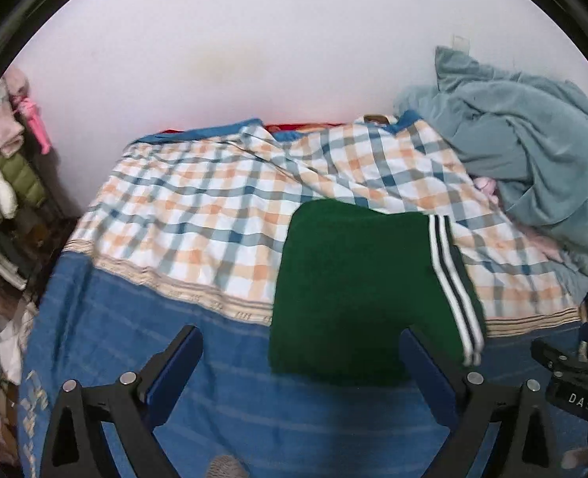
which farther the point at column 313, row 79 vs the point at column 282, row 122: point at column 282, row 122
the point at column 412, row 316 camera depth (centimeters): 27.1
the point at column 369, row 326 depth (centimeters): 27.4
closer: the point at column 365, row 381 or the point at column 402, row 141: point at column 365, row 381
